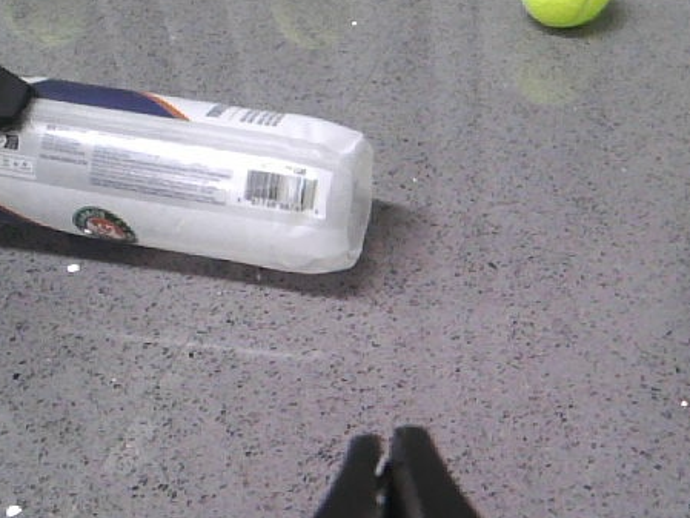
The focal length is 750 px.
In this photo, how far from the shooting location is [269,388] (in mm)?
330

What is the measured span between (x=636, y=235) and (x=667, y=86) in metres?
0.153

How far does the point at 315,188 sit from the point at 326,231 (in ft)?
0.065

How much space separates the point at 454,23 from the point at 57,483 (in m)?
0.415

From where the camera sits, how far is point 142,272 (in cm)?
38.7

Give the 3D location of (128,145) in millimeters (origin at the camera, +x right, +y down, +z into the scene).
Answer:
(-97, -51, 349)

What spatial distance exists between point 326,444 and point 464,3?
1.308 feet

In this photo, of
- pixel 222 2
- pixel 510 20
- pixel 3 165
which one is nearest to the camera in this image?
pixel 3 165

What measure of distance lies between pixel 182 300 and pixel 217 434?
3.20 inches

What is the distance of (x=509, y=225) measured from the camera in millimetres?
399

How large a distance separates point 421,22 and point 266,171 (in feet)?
0.930

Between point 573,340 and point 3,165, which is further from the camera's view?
point 3,165

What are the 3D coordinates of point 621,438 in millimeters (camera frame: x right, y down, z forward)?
(113, 73, 302)

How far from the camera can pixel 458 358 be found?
1.103 ft

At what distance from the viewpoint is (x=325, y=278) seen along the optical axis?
0.377 m

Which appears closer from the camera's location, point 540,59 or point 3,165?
point 3,165

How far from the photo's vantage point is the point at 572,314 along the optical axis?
1.151 feet

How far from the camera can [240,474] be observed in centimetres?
30.0

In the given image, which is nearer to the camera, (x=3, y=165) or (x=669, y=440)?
(x=669, y=440)

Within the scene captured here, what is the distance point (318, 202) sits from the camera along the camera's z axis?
0.332 meters

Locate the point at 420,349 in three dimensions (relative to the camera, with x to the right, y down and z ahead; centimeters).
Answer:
(3.4, 4.1, 34.1)

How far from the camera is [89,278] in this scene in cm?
38.5

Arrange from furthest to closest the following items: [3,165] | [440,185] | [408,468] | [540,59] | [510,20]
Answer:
[510,20], [540,59], [440,185], [3,165], [408,468]
